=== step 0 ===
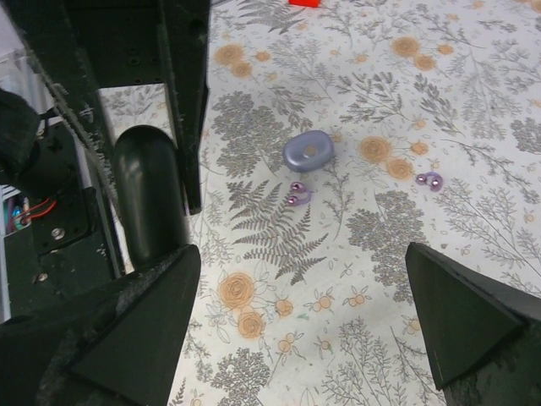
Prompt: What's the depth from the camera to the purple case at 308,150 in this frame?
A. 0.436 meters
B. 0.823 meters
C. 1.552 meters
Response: A

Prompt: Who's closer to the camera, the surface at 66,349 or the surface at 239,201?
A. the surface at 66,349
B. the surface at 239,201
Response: A

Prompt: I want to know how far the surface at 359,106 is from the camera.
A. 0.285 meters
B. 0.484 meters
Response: B

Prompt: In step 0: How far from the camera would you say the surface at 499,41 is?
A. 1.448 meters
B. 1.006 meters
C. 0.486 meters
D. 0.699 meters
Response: C

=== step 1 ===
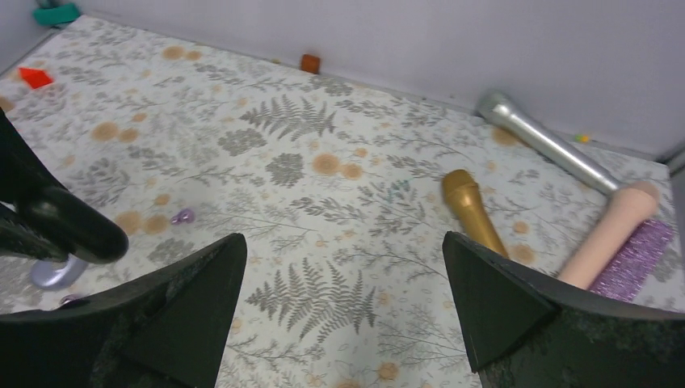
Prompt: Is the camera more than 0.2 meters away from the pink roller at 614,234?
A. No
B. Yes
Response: B

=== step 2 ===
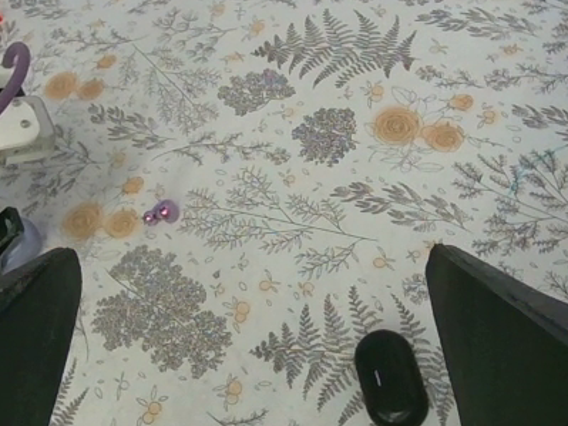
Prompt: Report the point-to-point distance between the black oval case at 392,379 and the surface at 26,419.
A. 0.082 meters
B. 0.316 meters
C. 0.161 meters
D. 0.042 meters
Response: B

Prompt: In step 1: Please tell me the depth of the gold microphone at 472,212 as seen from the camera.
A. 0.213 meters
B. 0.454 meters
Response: B

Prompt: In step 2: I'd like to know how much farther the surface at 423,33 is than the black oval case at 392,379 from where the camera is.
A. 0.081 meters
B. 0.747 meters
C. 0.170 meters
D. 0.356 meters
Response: C

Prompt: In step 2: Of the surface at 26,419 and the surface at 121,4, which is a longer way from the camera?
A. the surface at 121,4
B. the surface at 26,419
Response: A

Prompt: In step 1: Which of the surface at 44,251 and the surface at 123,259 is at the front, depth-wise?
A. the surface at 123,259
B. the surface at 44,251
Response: B

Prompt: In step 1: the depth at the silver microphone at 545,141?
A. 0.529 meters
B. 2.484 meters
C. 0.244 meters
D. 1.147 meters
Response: A

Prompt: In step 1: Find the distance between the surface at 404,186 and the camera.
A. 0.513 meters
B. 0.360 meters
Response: A

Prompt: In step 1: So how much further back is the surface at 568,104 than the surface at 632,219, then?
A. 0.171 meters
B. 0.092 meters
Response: B

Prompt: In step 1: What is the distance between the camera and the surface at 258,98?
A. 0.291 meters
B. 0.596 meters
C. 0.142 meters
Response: B

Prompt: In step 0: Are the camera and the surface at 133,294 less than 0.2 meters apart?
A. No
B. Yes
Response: B

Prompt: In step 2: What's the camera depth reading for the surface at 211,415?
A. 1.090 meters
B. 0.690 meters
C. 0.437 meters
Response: C

